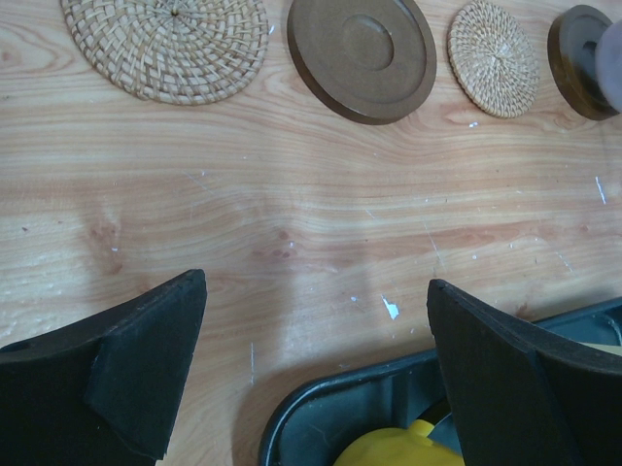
What's the camera's distance to the spot at pixel (495, 210)?
Around 29.0 cm.

Is the gap between the camera and the tan coaster near (175, 44) smaller than 40 cm? Yes or no?
Yes.

Give me the depth of the spot at pixel (91, 345).
Around 7.6 cm.

What's the distance from my viewpoint to the dark coaster near (362, 54)?
Around 25.3 cm.

